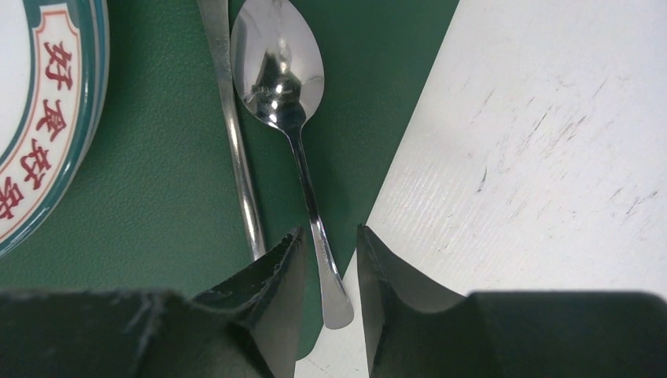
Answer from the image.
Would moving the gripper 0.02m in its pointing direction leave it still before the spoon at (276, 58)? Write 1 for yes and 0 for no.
1
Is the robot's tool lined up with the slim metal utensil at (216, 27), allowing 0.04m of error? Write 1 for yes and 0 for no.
0
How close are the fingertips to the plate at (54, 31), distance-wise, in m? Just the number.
0.117
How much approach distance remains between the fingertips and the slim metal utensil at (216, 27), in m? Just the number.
0.053
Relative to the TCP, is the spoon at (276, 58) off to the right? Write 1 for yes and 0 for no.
0
